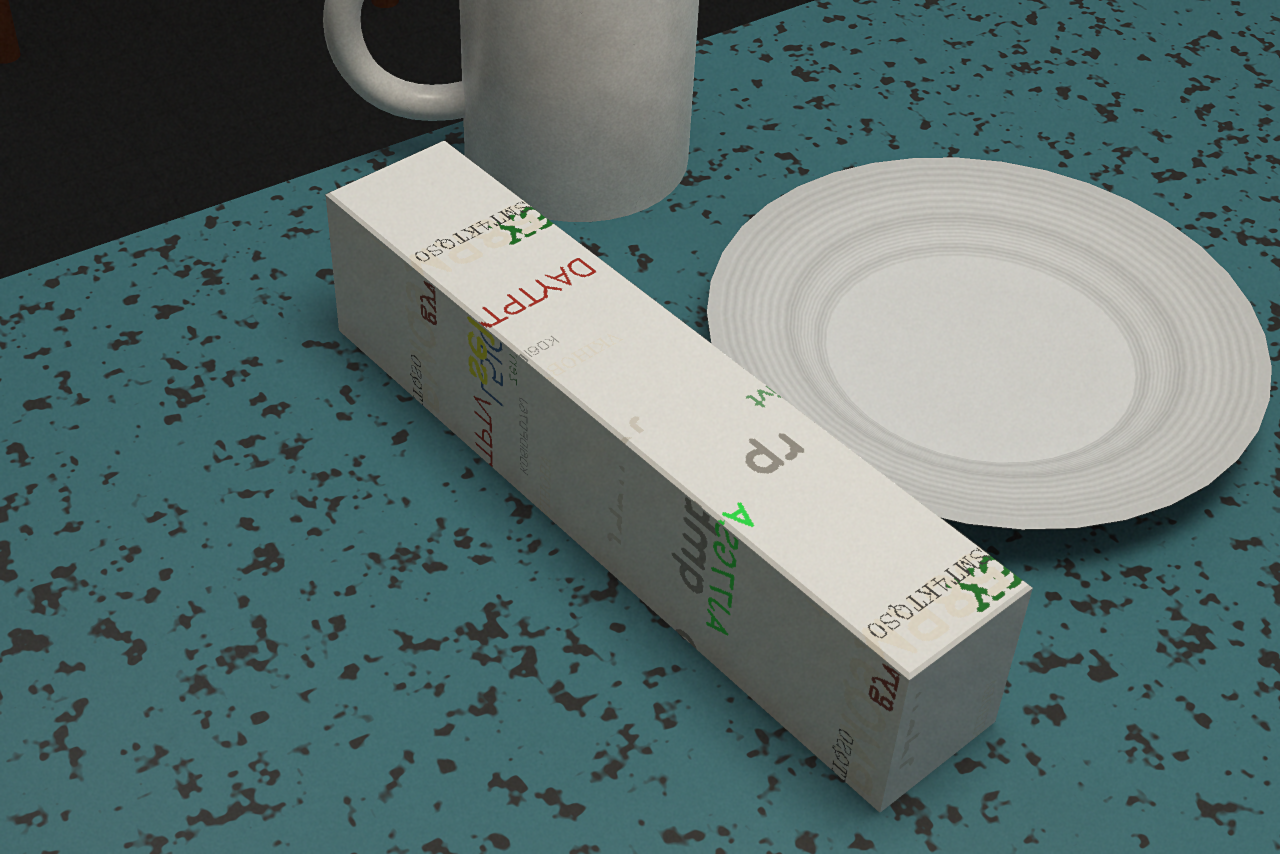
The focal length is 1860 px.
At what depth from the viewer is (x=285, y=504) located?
0.438 metres

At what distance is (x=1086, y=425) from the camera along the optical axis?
46.2 cm

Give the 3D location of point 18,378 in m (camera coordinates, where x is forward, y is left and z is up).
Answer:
(0.466, 0.155, 0.012)

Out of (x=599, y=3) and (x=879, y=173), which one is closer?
(x=599, y=3)

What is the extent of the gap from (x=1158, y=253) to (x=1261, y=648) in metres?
0.126

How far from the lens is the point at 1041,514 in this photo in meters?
0.426

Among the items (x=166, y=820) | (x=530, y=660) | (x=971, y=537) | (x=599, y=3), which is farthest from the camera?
(x=599, y=3)

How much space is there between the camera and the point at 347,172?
53.2 cm

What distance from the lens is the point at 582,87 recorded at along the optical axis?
0.488 metres

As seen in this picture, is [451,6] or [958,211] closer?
[958,211]

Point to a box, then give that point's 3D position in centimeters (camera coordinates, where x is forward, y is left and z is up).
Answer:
(680, 472), at (38.7, -0.8, -0.9)

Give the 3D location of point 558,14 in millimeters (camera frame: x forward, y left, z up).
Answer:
(473, 21, 105)

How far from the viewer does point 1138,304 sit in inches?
19.30

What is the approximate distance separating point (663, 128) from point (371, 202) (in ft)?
0.321

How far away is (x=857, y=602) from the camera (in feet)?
1.193

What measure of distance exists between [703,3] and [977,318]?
59.72 inches

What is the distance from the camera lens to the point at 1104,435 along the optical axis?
0.459 m

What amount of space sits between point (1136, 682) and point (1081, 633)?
1.7 centimetres
